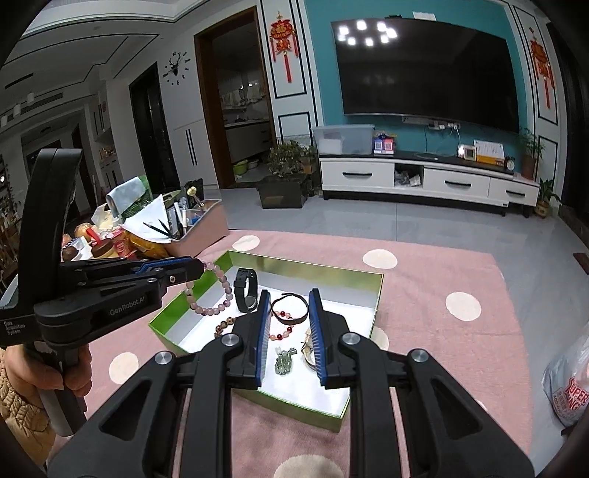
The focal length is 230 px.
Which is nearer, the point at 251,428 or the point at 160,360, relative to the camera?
the point at 160,360

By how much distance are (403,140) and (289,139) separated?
3.536ft

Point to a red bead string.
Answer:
(283, 335)

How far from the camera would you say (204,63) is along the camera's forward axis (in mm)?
1991

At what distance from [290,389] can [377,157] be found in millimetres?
1691

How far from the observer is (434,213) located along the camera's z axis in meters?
1.50

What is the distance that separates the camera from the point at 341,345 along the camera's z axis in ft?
0.24

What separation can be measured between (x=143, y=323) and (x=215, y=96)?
2835 millimetres

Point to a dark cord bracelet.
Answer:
(291,307)

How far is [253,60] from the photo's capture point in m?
3.15

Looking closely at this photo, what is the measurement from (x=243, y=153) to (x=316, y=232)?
2380 mm

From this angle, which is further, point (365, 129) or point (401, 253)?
point (365, 129)

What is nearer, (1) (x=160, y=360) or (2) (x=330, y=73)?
(1) (x=160, y=360)

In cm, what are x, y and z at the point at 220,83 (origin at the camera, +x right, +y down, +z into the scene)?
(-134.2, -294.1, 340.5)

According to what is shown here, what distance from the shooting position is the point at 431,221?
1.40 metres

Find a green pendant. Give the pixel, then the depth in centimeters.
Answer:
(282, 362), 26.7 centimeters

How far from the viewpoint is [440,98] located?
128.5 centimetres

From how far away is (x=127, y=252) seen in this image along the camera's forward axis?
0.48 metres

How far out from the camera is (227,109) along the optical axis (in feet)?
11.31

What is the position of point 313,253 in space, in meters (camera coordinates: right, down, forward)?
(0.050, 0.031, 0.497)
